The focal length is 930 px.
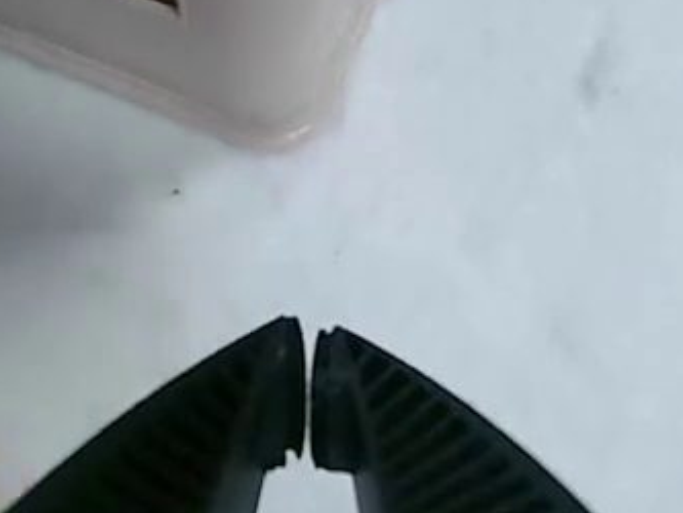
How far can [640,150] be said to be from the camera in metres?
0.235

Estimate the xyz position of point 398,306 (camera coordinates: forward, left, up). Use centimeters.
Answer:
(22.3, -1.4, -1.2)

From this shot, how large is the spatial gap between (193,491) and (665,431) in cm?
15.5

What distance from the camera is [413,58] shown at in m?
0.234

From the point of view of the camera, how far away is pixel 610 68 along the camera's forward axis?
23.8 centimetres

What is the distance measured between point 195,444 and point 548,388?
0.133 metres

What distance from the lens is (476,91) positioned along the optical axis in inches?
9.22

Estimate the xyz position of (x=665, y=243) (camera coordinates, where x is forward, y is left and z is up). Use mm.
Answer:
(231, -80, 3)

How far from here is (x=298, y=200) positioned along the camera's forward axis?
22.5cm

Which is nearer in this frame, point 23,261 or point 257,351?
point 257,351

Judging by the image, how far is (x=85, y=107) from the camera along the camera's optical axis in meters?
0.224

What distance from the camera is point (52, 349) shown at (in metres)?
0.214

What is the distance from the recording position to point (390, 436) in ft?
0.360

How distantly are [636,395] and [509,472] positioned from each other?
0.133 metres

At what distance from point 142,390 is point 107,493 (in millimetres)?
117

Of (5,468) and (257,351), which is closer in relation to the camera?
(257,351)

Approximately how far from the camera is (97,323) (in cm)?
21.6

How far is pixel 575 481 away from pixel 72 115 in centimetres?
14.7

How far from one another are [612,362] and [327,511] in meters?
0.076

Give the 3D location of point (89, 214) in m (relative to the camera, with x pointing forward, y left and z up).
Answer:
(0.220, 0.060, 0.010)
